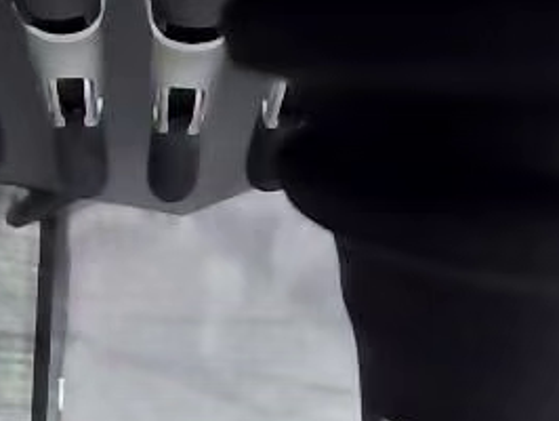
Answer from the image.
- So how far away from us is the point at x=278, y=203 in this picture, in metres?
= 0.416
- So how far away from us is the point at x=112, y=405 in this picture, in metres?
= 0.537
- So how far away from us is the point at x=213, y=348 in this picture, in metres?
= 0.443
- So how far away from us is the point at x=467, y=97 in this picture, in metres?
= 0.055
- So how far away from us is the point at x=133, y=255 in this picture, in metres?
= 0.550
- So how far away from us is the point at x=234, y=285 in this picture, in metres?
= 0.435
